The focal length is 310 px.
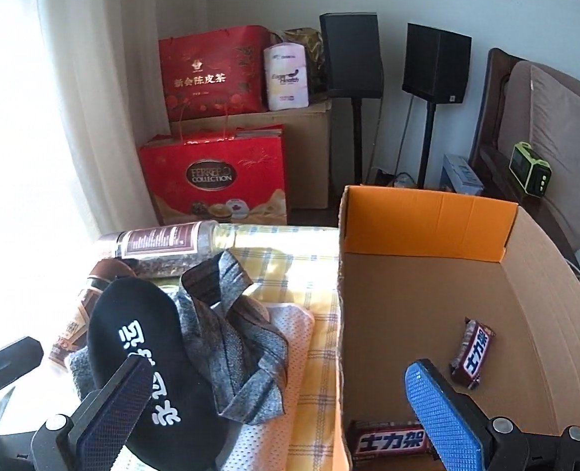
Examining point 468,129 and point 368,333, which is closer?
point 368,333

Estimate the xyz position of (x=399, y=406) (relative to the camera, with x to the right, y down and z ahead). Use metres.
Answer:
(0.097, 0.146, 0.226)

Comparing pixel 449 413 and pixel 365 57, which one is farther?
pixel 365 57

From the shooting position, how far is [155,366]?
220 millimetres

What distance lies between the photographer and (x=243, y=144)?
23.95 inches

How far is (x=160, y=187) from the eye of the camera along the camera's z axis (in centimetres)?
68.1

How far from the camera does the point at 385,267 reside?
1.206ft

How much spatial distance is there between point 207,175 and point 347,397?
55.1cm

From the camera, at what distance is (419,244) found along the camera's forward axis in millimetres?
371

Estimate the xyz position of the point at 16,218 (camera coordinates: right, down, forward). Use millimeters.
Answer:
(-419, -41, 335)

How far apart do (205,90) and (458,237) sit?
58.2 centimetres

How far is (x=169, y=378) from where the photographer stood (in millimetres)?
216

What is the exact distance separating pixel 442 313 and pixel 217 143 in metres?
0.52

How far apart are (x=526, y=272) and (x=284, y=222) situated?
1.723 feet

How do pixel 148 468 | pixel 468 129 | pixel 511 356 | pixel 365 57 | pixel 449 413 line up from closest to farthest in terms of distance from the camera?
pixel 449 413 → pixel 148 468 → pixel 511 356 → pixel 365 57 → pixel 468 129

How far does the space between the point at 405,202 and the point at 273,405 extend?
26.3 centimetres

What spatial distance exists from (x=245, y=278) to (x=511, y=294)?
33.2 cm

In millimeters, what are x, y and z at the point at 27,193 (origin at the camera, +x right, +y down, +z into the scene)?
(-392, -78, 337)

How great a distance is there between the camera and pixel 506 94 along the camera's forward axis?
0.75 meters

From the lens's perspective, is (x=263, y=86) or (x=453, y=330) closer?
(x=453, y=330)

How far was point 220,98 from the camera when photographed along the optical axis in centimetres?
63.3

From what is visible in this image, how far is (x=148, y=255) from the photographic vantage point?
33.5cm

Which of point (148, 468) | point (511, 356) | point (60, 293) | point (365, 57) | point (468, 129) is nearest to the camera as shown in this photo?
point (148, 468)
